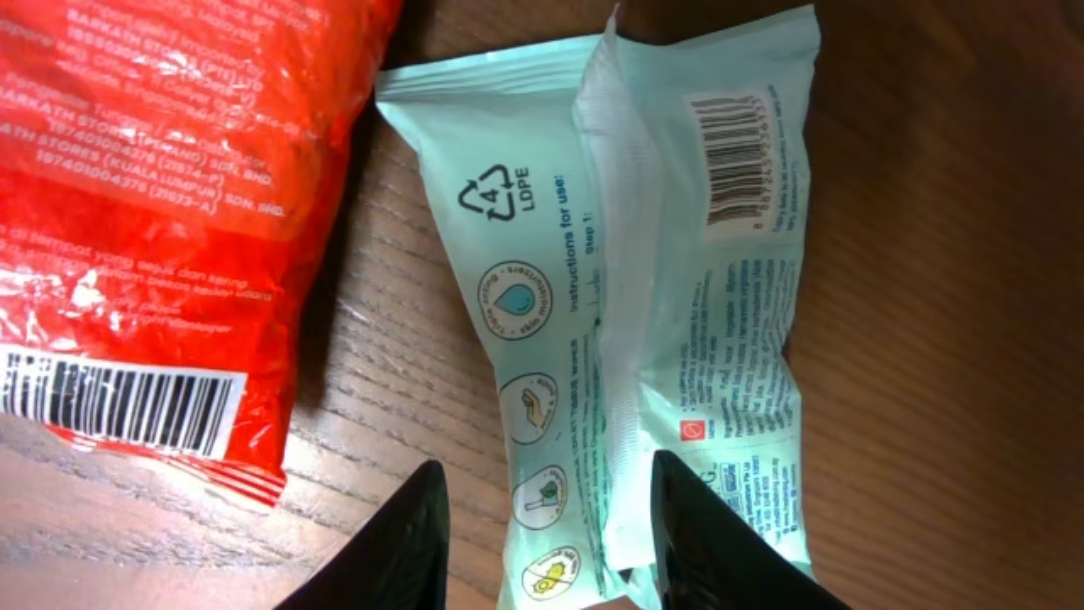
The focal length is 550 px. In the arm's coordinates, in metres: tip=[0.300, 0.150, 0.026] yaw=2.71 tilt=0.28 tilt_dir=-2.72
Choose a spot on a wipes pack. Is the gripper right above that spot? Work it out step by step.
Wipes pack: at (612, 151)
Going straight down, the gripper lands at: (511, 426)
Error right in the picture ≈ 0.020 m
Error up in the picture ≈ 0.061 m
Picture right, in the arm's axes = (cos(yaw), sin(yaw)) = (cos(2.71), sin(2.71)) = (-0.908, 0.418)
Picture up, in the arm's axes = (-sin(yaw), cos(yaw)) = (-0.418, -0.908)
Move = error right × picture right + error up × picture up = 0.020 × (-0.908, 0.418) + 0.061 × (-0.418, -0.908) = (-0.044, -0.047) m
Target = tip + move = (0.300, 0.150) + (-0.044, -0.047) = (0.256, 0.103) m
Distance to move = √((-0.044)² + (-0.047)²) = 0.064 m
Lined up (within 0.02 m)? 0.064 ≥ 0.02, so no
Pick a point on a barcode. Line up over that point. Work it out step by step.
Barcode: at (163, 407)
Going straight down, the gripper lands at: (511, 426)
Error right in the picture ≈ -0.060 m
Error up in the picture ≈ 0.018 m
Picture right, in the arm's axes = (cos(yaw), sin(yaw)) = (cos(2.71), sin(2.71)) = (-0.908, 0.418)
Picture up, in the arm's axes = (-sin(yaw), cos(yaw)) = (-0.418, -0.908)
Move = error right × picture right + error up × picture up = -0.060 × (-0.908, 0.418) + 0.018 × (-0.418, -0.908) = (0.047, -0.041) m
Target = tip + move = (0.300, 0.150) + (0.047, -0.041) = (0.347, 0.109) m
Distance to move = √(0.047² + (-0.041)²) = 0.062 m
Lined up before moving (within 0.02 m)? 0.062 ≥ 0.02, so no
